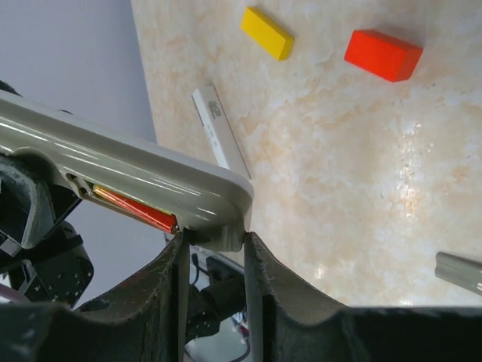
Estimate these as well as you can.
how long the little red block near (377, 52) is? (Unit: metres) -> Approximately 0.055m
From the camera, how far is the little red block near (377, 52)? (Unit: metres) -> Approximately 0.263m
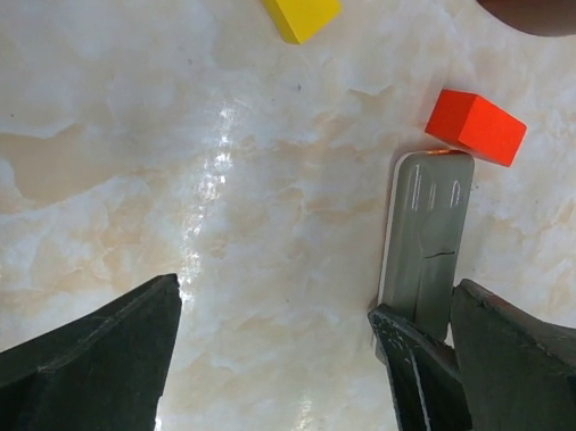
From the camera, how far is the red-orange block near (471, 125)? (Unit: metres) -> Approximately 0.253m
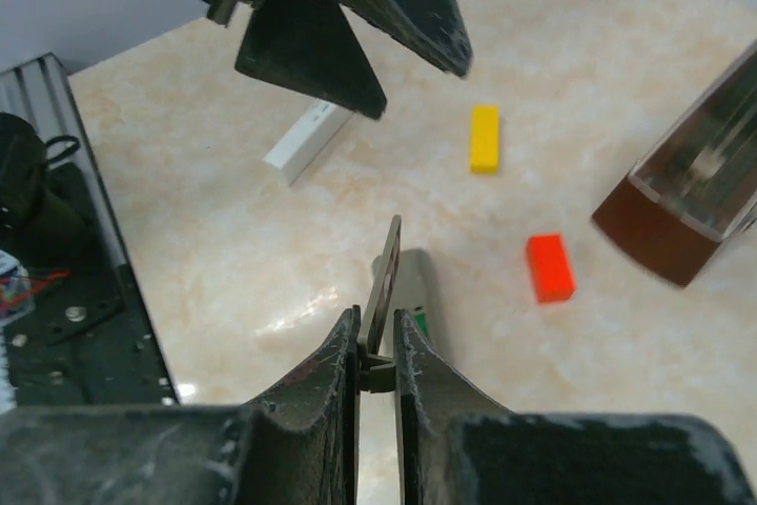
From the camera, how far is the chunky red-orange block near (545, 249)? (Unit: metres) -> Approximately 0.362m
